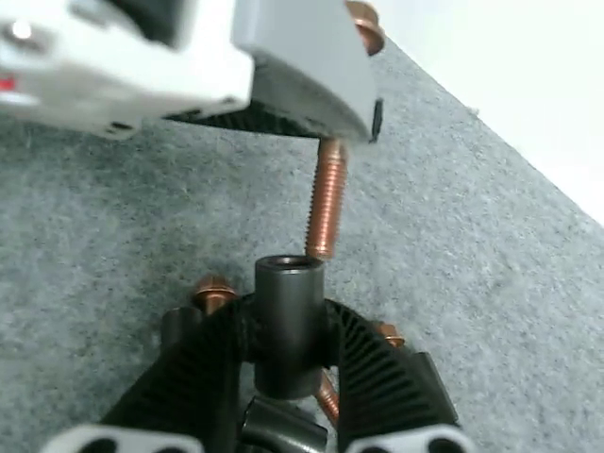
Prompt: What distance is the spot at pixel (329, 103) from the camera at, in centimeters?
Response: 8.8 centimeters

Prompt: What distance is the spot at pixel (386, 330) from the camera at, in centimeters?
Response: 21.5 centimeters

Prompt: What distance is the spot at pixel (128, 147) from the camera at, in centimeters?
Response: 24.4 centimeters

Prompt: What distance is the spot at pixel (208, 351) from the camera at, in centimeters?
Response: 9.9 centimeters

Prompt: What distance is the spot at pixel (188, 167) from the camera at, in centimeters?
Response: 25.2 centimeters

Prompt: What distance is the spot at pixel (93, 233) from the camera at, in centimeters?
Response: 20.4 centimeters

